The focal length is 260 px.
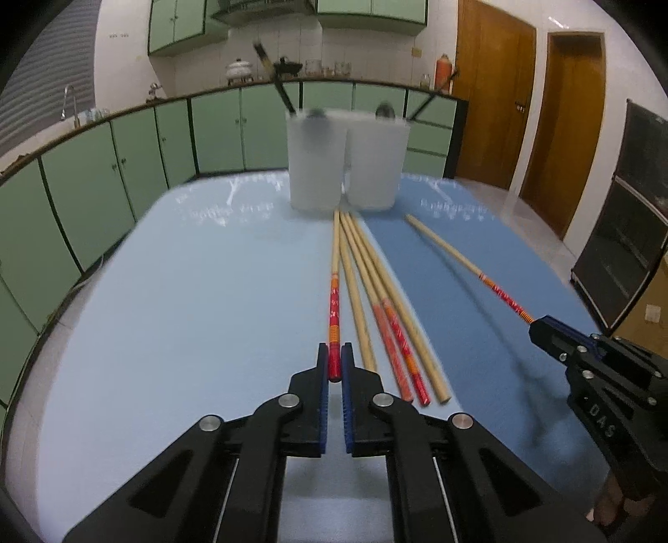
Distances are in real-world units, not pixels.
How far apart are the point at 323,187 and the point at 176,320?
223 millimetres

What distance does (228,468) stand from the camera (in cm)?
5.5

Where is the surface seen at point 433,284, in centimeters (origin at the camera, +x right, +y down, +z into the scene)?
(9.2, 0.0, 22.4)

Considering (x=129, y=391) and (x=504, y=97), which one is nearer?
(x=129, y=391)

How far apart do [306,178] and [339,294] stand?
0.527 ft

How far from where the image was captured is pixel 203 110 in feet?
4.86

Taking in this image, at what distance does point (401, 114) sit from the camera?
1465 mm

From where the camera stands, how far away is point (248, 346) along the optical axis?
0.548ft

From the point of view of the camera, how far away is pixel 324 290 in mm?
212

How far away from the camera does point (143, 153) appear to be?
1135mm

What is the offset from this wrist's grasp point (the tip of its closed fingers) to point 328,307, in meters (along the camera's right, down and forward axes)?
(-0.004, -0.017, 0.067)

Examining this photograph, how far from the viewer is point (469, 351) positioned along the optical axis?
6.70 inches

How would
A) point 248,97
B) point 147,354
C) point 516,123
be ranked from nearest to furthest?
point 147,354 → point 248,97 → point 516,123

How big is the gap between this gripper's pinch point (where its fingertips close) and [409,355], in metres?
0.06

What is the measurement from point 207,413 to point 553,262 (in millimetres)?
1903

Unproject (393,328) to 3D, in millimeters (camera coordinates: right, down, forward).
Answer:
(43, 32, 180)

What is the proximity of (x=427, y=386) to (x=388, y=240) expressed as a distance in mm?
170

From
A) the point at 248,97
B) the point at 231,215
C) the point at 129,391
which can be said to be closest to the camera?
the point at 129,391

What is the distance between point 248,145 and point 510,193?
262.2 centimetres

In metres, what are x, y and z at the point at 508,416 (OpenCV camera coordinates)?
(0.119, 0.091, 0.128)

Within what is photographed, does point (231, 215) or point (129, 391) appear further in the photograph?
point (231, 215)

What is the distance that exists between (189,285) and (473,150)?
8.830 feet

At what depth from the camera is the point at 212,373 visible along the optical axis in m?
0.15

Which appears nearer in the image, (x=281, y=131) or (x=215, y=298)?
(x=215, y=298)

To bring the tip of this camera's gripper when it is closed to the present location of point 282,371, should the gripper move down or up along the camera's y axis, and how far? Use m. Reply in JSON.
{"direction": "down", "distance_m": 0.021}

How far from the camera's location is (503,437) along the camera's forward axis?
4.61 inches

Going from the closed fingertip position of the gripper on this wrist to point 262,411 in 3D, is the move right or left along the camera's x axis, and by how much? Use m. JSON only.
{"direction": "left", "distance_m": 0.021}
